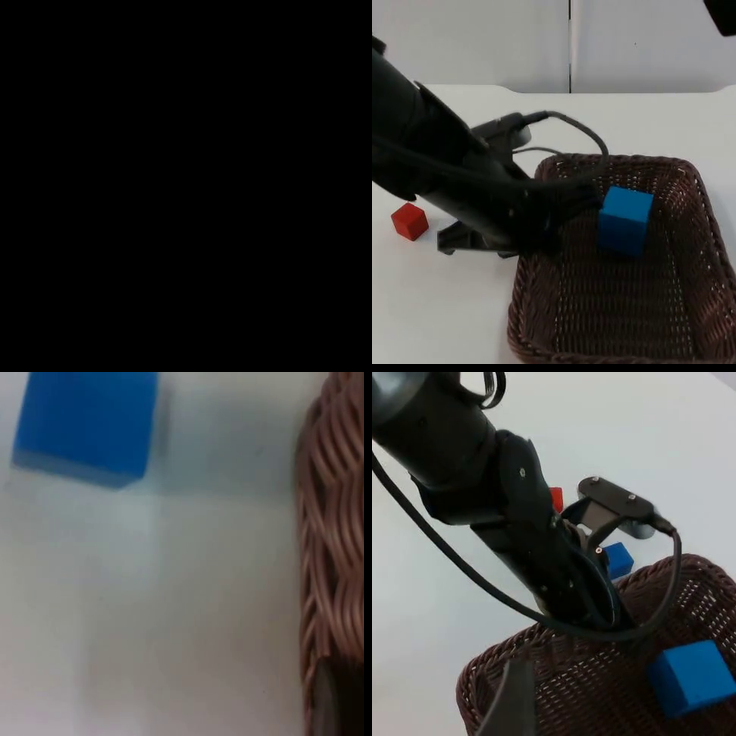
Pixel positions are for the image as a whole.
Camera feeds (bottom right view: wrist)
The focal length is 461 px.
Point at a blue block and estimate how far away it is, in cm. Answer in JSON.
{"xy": [694, 675], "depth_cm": 41.4}
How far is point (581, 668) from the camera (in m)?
0.477
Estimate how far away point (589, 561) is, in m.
0.356
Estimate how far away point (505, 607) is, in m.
0.526
